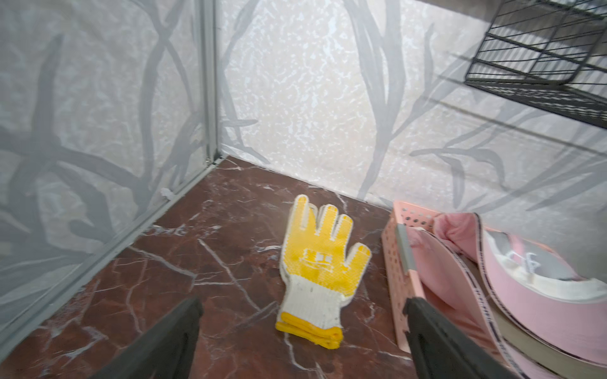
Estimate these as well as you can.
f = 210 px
If this photo were rotated 90 degrees clockwise, would the cap at pixel (531, 302) be below or above the yellow glove? Return JSON.
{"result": "below"}
If paper is unrolled rightward across the image from beyond both, which of the cap at pixel (531, 302) or the yellow glove vanishes under it first? Return JSON.
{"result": "the yellow glove"}
